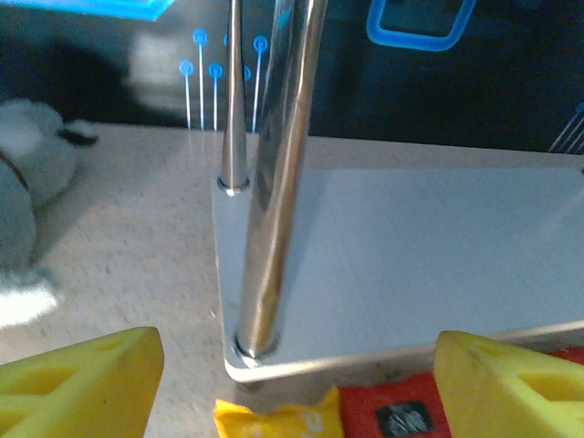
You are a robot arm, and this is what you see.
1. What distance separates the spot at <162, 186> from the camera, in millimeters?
415 mm
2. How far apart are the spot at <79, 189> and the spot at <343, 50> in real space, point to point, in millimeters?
362 mm
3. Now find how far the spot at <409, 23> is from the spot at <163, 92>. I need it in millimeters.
330 mm
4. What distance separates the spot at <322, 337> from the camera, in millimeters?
242 mm
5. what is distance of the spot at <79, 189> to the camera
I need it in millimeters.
392 mm
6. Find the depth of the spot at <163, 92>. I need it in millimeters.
470 mm
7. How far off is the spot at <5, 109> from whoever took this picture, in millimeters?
330 mm
